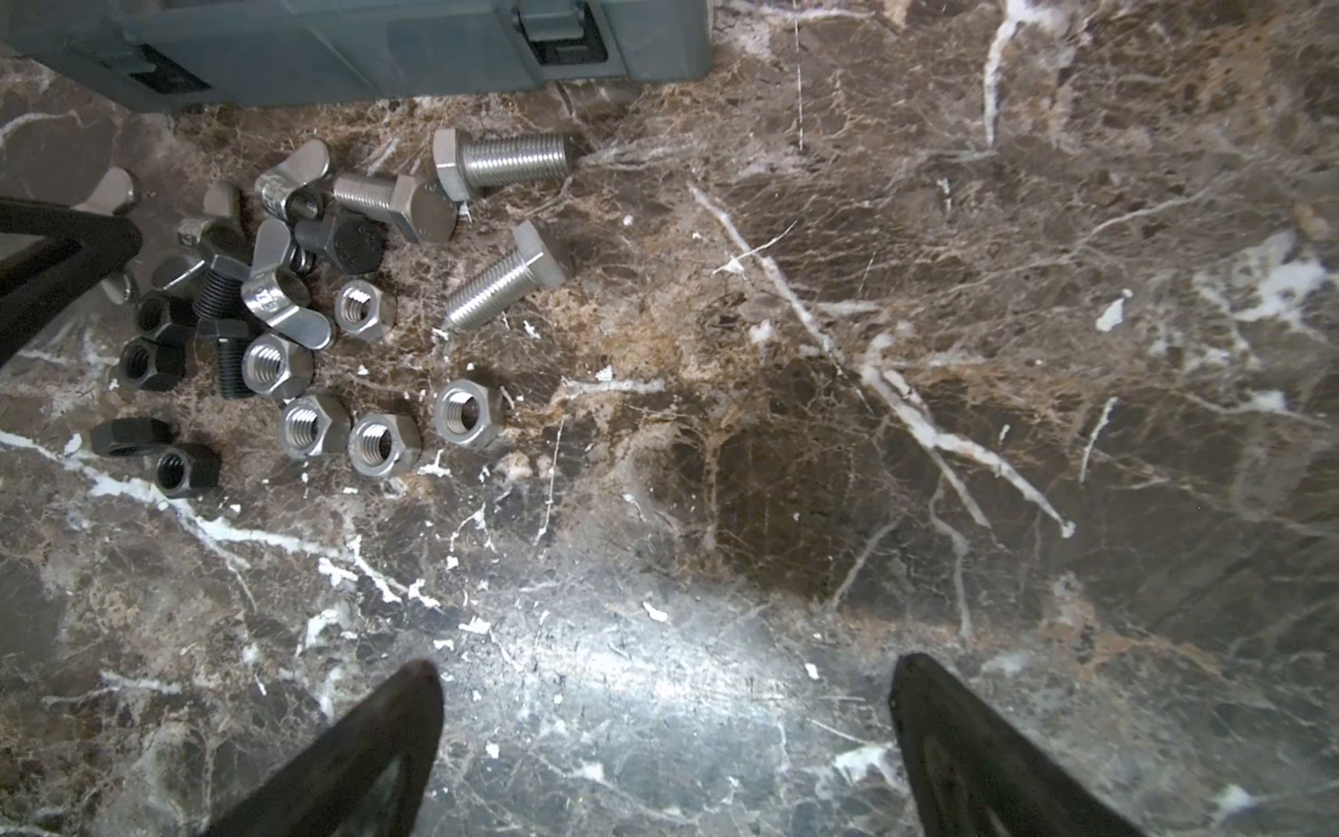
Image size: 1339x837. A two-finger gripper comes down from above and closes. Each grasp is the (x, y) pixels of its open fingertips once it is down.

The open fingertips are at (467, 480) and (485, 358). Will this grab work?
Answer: Yes

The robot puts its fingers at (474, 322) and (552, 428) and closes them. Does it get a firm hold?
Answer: No

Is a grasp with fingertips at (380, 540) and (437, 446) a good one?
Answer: No

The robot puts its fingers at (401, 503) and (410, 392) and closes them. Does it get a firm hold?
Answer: Yes

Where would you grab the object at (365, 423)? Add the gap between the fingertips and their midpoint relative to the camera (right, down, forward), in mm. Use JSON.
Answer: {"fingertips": [[389, 505], [397, 389]], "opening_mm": 45, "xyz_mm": [-114, 12, 197]}

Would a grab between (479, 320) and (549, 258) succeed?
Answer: No

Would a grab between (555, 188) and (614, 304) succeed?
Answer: No

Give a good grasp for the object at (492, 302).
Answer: [[497, 248], [529, 330]]

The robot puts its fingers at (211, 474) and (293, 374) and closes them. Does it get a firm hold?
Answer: No

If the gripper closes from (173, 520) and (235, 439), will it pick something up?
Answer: Yes

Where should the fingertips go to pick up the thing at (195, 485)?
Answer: [[195, 522], [201, 419]]

